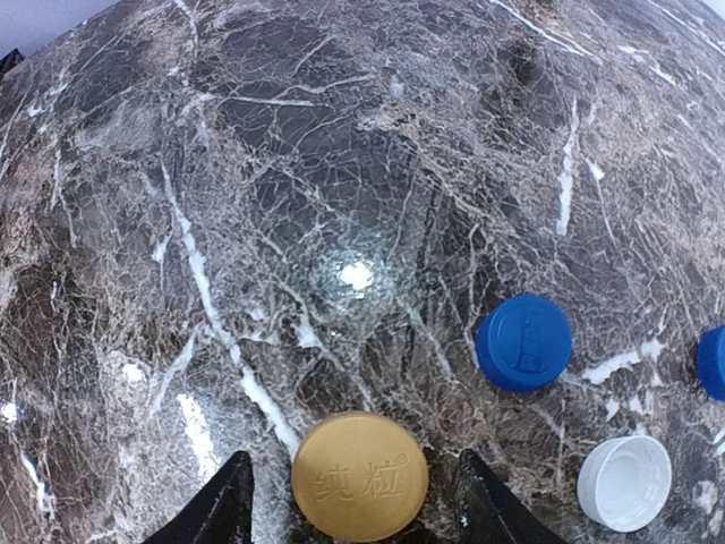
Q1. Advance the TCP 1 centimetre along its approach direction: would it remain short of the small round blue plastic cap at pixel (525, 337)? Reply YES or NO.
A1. YES

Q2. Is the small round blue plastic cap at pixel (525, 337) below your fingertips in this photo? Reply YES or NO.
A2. NO

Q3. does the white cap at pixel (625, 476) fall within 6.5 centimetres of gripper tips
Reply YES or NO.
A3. NO

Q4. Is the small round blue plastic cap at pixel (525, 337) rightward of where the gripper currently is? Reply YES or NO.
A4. YES

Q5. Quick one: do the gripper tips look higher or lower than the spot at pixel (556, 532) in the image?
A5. higher

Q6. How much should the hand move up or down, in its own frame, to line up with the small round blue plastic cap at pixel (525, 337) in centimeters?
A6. up: 2 centimetres

